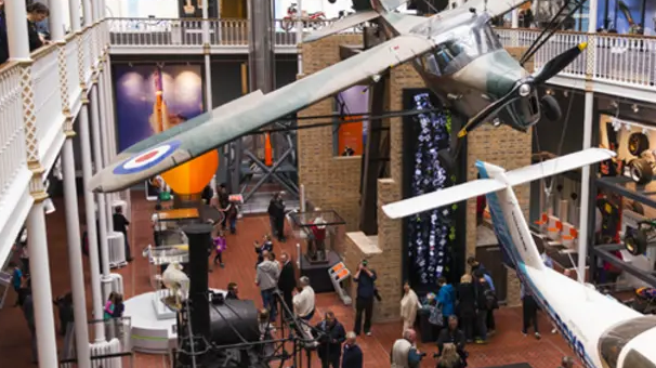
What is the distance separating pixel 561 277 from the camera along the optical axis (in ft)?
40.4

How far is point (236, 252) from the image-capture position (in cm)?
2458

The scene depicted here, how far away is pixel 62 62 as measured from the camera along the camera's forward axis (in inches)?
439

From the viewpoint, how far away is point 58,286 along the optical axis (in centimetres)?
2201

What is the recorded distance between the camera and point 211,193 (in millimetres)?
26618

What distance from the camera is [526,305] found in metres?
18.2

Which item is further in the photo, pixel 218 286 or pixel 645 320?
pixel 218 286

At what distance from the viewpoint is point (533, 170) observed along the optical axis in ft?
37.6

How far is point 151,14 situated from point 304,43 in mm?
18006

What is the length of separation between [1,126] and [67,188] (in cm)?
343

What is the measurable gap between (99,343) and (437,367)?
5.83 m

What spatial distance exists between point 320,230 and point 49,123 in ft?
43.7

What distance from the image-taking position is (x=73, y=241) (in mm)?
11565

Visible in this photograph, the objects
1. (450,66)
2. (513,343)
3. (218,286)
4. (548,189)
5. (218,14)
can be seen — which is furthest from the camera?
(218,14)

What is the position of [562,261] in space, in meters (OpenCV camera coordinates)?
(5.65, 1.86, 21.35)

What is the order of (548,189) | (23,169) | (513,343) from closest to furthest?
(23,169)
(513,343)
(548,189)

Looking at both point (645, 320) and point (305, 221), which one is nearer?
point (645, 320)

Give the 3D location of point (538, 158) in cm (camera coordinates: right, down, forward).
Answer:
(537, -67, 2280)

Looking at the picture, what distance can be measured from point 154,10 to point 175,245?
1755 cm

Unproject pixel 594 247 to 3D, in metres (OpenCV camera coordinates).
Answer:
(5.77, 1.36, 19.07)

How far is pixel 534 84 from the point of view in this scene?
10333 millimetres

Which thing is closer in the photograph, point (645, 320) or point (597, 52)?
point (645, 320)

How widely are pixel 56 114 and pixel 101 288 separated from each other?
8.37 m
